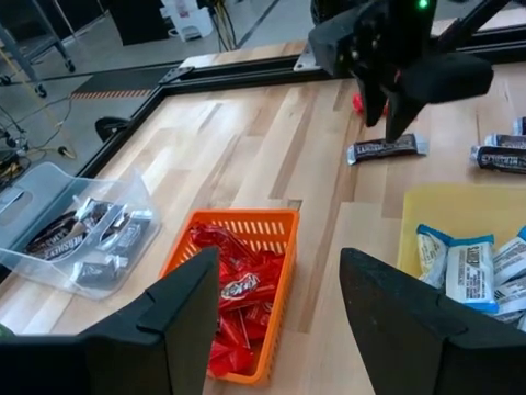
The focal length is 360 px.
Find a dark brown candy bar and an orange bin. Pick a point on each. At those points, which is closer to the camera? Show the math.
Dark brown candy bar: pixel (370, 149), depth ~ 42.4 cm
Orange bin: pixel (263, 226), depth ~ 34.2 cm
Depths: 34.2 < 42.4
Answer: orange bin
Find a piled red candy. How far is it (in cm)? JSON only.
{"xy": [249, 269], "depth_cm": 31.5}
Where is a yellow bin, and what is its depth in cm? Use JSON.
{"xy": [470, 210], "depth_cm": 29.2}
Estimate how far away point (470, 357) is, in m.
0.053
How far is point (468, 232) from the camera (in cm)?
30.2
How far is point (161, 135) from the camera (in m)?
0.623
